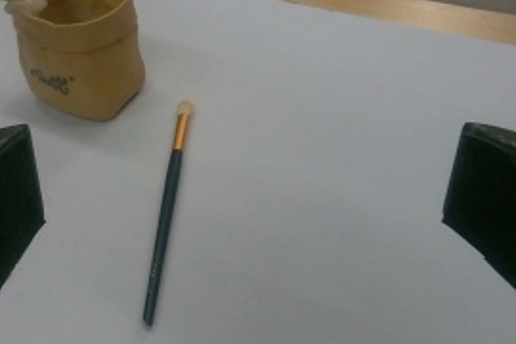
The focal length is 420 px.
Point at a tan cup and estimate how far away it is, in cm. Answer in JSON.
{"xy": [77, 39], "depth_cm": 24.4}
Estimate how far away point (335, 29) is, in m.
0.376
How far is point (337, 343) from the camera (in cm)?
18.8
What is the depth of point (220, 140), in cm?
27.9
